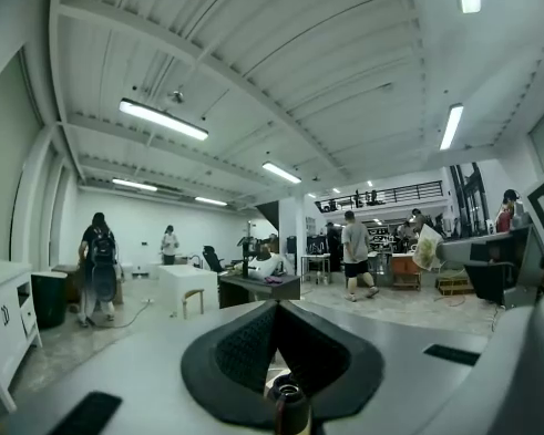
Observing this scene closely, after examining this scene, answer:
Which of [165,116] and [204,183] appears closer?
[165,116]

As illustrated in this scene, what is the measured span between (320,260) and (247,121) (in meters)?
3.683

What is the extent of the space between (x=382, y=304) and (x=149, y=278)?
19.022ft

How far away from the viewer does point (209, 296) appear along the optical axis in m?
2.722

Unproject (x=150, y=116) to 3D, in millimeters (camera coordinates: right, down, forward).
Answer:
(-1445, -1192, 1554)

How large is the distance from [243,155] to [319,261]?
3295mm

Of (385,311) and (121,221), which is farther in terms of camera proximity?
(121,221)

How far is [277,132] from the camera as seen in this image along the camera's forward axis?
100.76 inches

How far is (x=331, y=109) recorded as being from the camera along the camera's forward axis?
200.7 centimetres

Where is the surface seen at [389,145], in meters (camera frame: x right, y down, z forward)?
(2.296, -1.422, 2.724)

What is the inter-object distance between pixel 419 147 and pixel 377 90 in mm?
2046

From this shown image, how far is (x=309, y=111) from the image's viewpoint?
2.082 metres

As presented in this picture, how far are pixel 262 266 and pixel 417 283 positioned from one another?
3.449 meters

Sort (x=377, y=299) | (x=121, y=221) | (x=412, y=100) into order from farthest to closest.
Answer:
(x=121, y=221) → (x=377, y=299) → (x=412, y=100)

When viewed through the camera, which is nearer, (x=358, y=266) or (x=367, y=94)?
(x=367, y=94)

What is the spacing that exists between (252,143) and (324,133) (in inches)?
50.04

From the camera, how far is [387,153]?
3.013 m

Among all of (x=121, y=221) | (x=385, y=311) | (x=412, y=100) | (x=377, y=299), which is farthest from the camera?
(x=121, y=221)

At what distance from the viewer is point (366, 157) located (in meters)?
3.284

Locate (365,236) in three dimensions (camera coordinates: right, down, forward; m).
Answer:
(1.707, 0.347, 2.820)

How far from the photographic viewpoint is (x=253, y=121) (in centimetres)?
228.6

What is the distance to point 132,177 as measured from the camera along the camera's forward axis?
3.370 m

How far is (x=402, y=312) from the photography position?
1.850m
